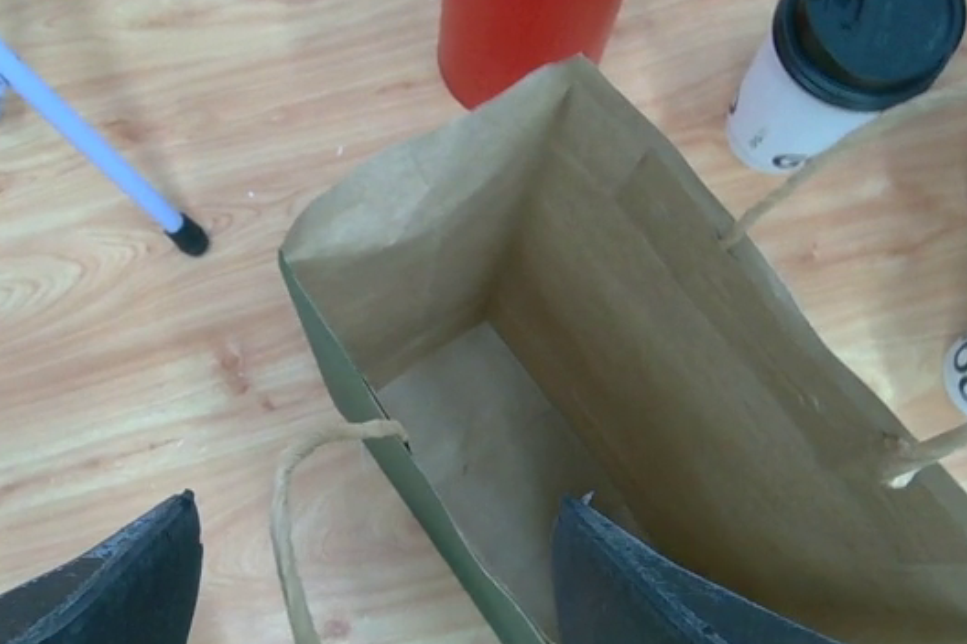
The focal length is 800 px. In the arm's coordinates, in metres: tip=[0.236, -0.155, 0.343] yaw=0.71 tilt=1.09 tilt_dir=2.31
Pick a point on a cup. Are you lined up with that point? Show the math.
Cup: pixel (861, 41)
Where the gripper would land if lowered vertically: (397, 561)
Offset right in the picture ≈ 0.230 m
Offset up in the picture ≈ 0.255 m
Picture right, in the arm's axes = (cos(yaw), sin(yaw)) = (cos(0.71), sin(0.71)) = (0.758, 0.652)
Picture up, in the arm's axes = (-sin(yaw), cos(yaw)) = (-0.652, 0.758)
Move = offset right · picture right + offset up · picture up = 0.230 · (0.758, 0.652) + 0.255 · (-0.652, 0.758) = (0.008, 0.343) m
New position = tip + move = (0.236, -0.155) + (0.008, 0.343) = (0.244, 0.188) m
Length of the move = √(0.008² + 0.343²) = 0.343 m
Lined up (within 0.02 m)? 0.343 ≥ 0.02, so no
